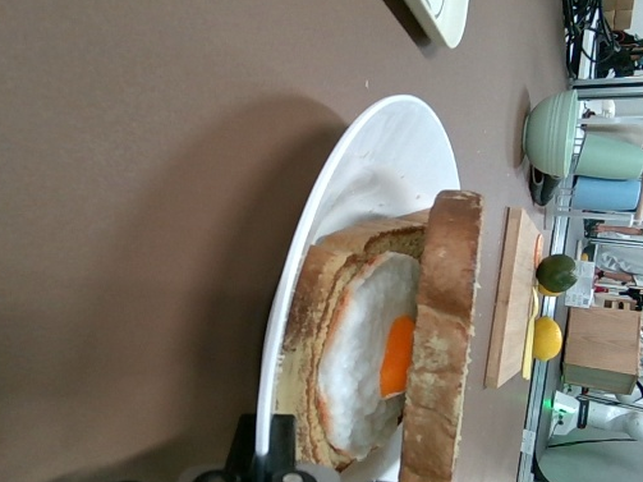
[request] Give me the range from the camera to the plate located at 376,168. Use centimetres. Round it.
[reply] 22 cm.
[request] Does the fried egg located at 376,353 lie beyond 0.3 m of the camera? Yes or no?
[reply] No.
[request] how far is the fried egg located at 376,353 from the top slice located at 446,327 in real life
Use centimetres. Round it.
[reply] 3 cm.
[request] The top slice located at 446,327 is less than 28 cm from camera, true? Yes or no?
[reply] Yes.
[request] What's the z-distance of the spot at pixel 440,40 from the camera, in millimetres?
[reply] 312 mm.
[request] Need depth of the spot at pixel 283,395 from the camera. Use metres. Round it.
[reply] 0.16 m.
